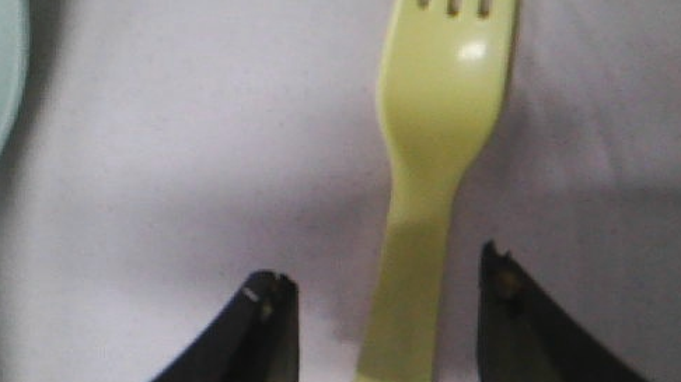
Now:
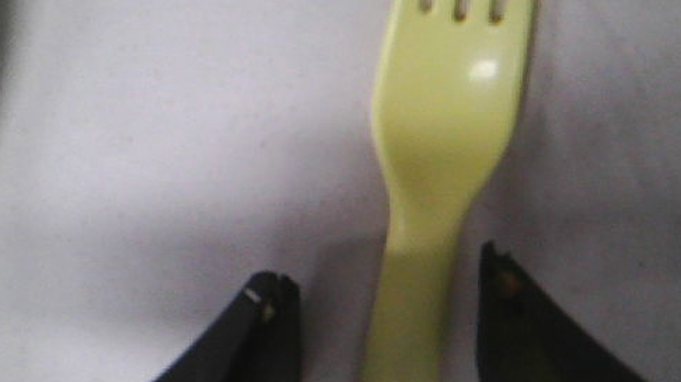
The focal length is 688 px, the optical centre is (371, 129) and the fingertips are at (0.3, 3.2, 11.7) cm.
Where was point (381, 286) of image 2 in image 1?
[384, 252]
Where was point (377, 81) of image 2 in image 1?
[381, 68]
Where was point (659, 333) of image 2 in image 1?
[629, 291]
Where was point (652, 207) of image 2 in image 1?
[622, 182]
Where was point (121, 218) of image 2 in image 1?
[156, 189]
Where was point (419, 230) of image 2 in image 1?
[418, 200]
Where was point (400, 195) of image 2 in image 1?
[401, 168]
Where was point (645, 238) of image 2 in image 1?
[616, 209]
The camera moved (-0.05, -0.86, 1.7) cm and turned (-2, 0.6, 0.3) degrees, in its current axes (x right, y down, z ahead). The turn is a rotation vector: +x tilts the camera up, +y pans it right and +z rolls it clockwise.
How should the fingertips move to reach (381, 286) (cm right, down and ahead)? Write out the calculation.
In image 1: (384, 252)
Lens distortion: small
Without the rotation = (384, 252) rotated by (2, -0.6, -0.3) degrees = (377, 227)
Parallax in y = 227 - 286 = -59 px
Pixels from centre = 227 - 129 = 98 px
Depth = (focal length * move down - pixels from centre * move ahead) / parallax = (688 * (-0.86) - 98 * 1.7) / (-59) = (-591.68 - 166.6) / (-59) = -758.28 / (-59) = 12.9 cm
Right of the camera = (x - centre x) * depth / focal length = (381 - 371) * 12.9 / 688 = 0.2 cm
Down from the camera = (y - centre y) * depth / focal length = (286 - 129) * 12.9 / 688 = 2.9 cm
Offset = (right, down, depth) - fingertips = (0.2, 2.9, 12.9) - (0.3, 3.2, 11.7) = (-0.1, -0.3, 1.2) cm
Between the fingers? maybe
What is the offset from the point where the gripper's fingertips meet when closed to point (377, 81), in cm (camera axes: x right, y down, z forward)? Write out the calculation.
In image 1: (381, 68)
Lens distortion: small
Without the rotation = (381, 68) rotated by (2, -0.6, -0.3) degrees = (373, 44)
Parallax in y = 44 - 81 = -37 px
Pixels from centre = 44 - 129 = -85 px
Depth = (focal length * move down - pixels from centre * move ahead) / parallax = (688 * (-0.86) - (-85) * 1.7) / (-37) = (-591.68 - (-144.5)) / (-37) = -447.18 / (-37) = 12.1 cm
Right of the camera = (x - centre x) * depth / focal length = (377 - 371) * 12.1 / 688 = 0.1 cm
Down from the camera = (y - centre y) * depth / focal length = (81 - 129) * 12.1 / 688 = -0.8 cm
Offset = (right, down, depth) - fingertips = (0.1, -0.8, 12.1) - (0.3, 3.2, 11.7) = (-0.2, -4.0, 0.4) cm
Between the fingers? no
